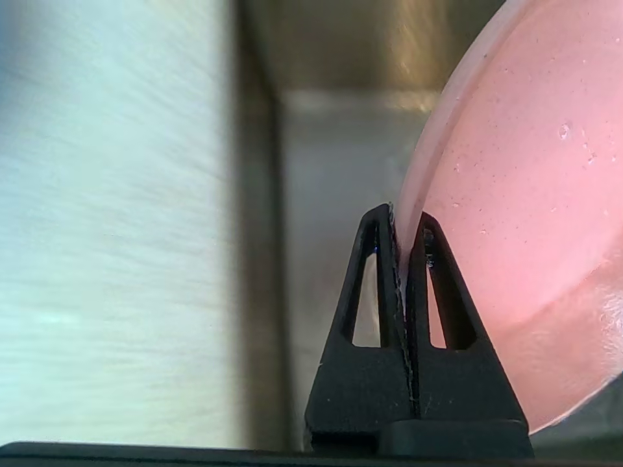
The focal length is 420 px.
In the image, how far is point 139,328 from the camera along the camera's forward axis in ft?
0.738

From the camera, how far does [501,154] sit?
14.0cm

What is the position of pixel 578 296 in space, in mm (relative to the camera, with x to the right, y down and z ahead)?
(128, 30, 190)

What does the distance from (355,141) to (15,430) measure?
1.254 ft

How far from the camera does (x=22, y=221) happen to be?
0.231 meters

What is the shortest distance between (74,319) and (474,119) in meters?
0.211

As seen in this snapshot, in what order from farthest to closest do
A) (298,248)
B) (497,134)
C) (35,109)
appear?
(298,248) > (35,109) > (497,134)

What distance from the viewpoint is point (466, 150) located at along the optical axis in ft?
0.433

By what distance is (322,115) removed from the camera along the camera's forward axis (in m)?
0.481

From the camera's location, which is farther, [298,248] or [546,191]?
[298,248]

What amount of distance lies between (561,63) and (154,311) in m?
0.213

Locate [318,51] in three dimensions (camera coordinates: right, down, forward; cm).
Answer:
(0.8, -17.0, 39.6)

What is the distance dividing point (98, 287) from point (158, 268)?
30mm

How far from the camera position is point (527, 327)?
7.30 inches

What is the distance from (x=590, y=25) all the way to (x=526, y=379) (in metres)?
0.142

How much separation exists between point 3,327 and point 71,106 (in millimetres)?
122

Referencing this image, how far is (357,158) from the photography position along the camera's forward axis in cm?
47.6

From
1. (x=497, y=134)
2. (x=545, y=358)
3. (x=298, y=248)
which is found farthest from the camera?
(x=298, y=248)

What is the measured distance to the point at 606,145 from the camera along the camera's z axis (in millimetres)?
161

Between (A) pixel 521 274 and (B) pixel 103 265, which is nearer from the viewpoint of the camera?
(A) pixel 521 274

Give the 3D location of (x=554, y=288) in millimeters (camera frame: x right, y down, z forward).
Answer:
(113, 26, 186)

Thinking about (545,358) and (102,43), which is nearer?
(545,358)

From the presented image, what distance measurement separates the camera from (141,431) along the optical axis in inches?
8.52
